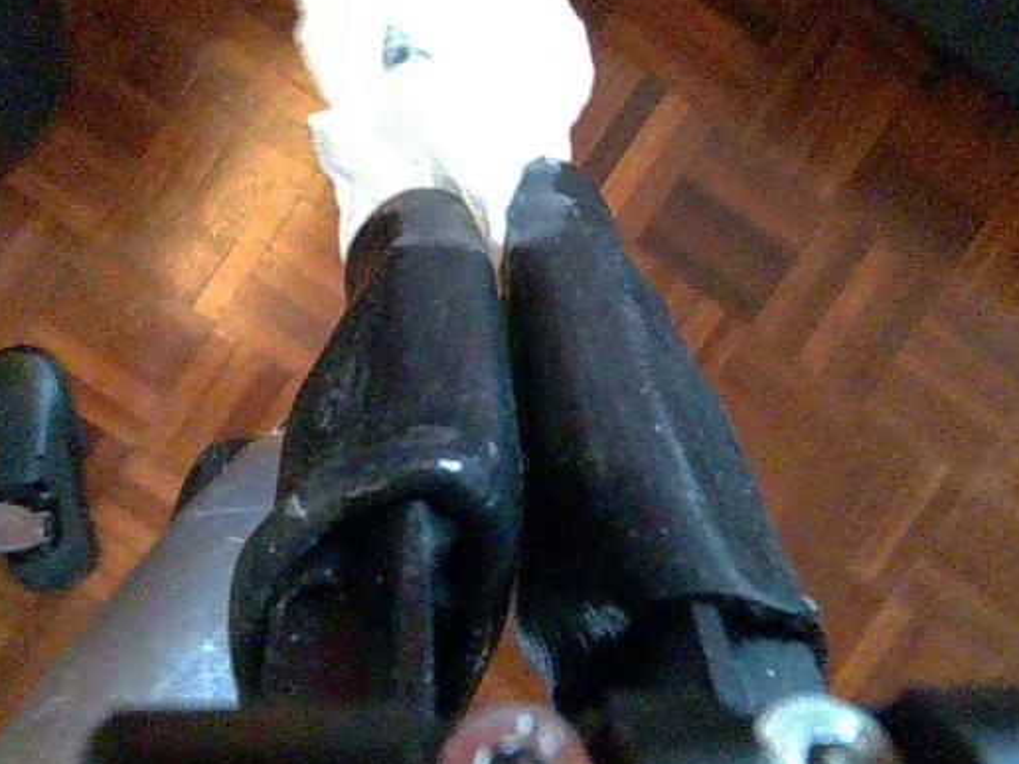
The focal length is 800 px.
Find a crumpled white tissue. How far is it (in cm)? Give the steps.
Pixel: (425, 38)
Edge pixels: (316, 86), (591, 56)
Size in the image = √((591 − 316)² + (86 − 56)²) = 277 px
True size ≈ 3.6 cm
Depth = focal length × true size ÷ size in the image = 800 × 3.6 ÷ 277 = 10.4 cm
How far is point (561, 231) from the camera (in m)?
0.071
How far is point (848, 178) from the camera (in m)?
0.713
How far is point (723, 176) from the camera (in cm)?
70.1
